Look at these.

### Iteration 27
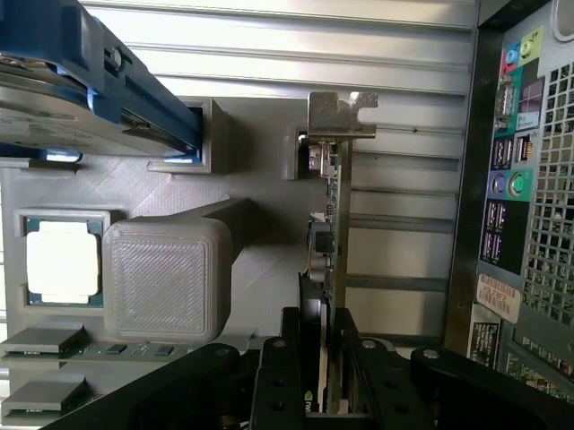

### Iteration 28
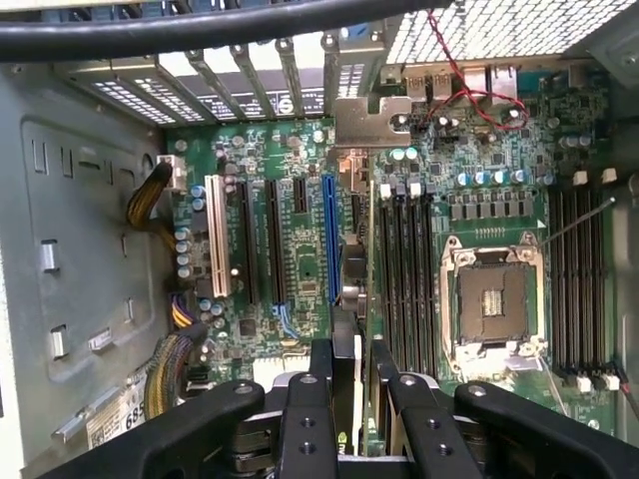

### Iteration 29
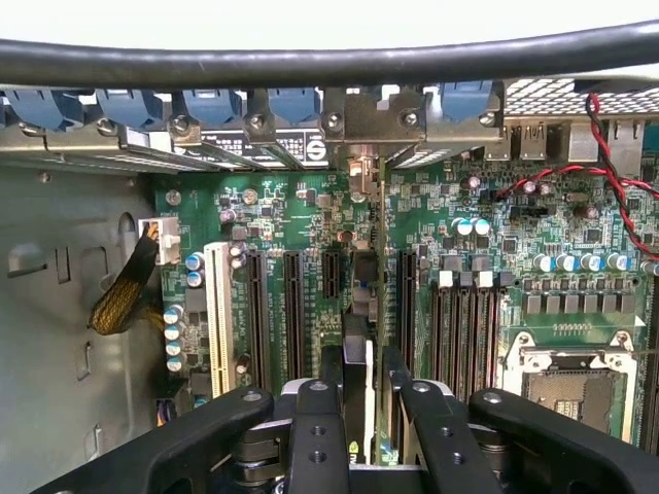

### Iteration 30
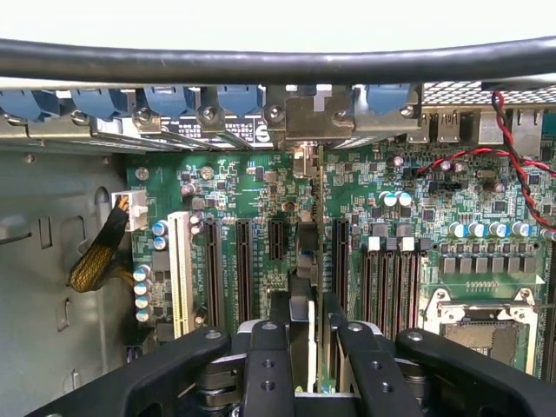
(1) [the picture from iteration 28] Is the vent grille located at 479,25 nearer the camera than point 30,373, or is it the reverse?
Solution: Point 30,373.
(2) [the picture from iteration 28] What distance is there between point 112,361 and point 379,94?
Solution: 9.2 inches.
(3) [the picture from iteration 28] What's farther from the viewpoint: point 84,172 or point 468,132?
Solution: Point 468,132.
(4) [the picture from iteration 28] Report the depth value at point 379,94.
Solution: 10.5 inches.
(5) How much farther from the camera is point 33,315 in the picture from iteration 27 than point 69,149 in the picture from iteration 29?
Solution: 4.4 inches.
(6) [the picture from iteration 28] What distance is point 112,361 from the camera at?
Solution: 8.3 inches.
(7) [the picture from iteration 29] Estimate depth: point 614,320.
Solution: 8.9 inches.
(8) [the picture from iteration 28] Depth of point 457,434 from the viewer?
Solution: 3.2 inches.
